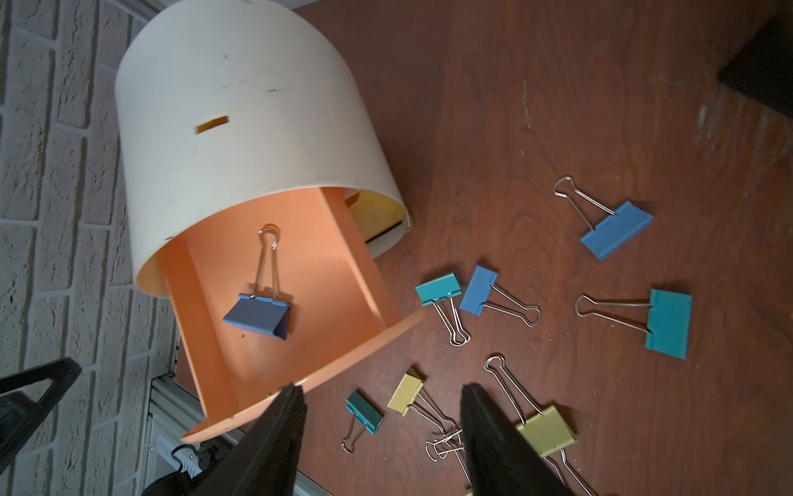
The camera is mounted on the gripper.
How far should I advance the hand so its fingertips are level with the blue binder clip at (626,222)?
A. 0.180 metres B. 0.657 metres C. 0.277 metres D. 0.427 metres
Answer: A. 0.180 metres
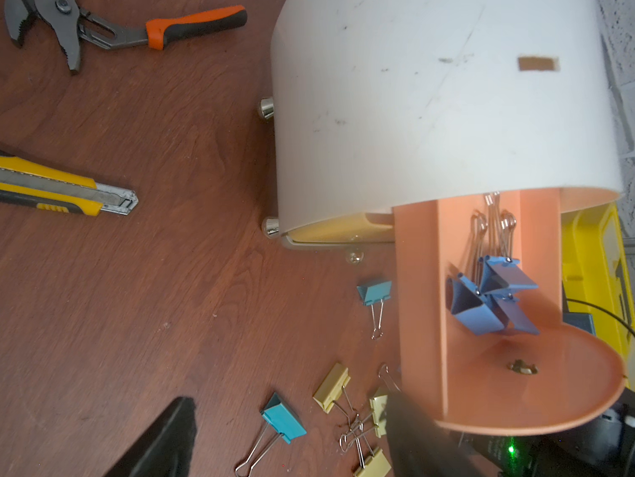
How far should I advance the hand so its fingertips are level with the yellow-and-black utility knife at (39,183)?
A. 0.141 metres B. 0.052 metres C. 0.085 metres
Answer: A. 0.141 metres
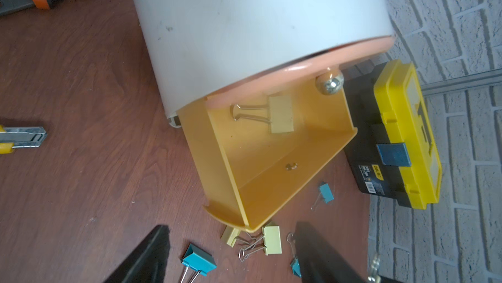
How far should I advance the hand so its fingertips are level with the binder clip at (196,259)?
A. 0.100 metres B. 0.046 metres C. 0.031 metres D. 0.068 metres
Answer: A. 0.100 metres
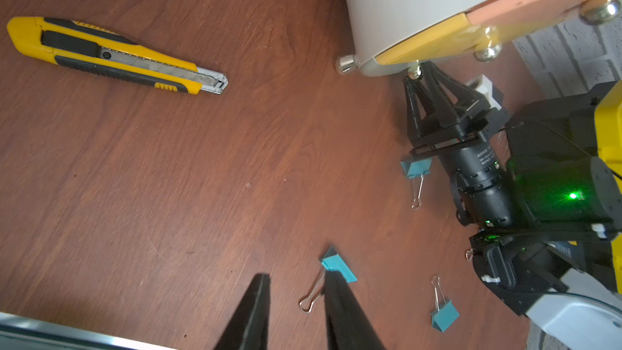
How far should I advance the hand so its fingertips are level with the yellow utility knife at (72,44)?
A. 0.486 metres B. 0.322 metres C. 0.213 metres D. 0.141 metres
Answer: D. 0.141 metres
